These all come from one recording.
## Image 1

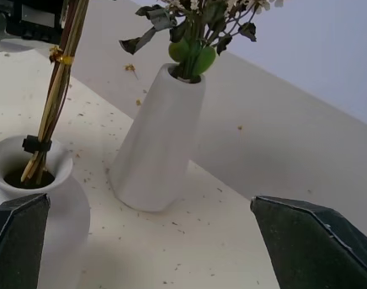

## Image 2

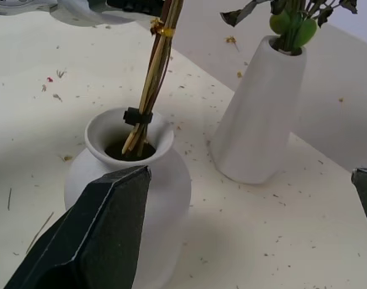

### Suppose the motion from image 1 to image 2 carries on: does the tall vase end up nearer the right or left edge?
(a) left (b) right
b

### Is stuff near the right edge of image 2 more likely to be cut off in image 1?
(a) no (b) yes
a

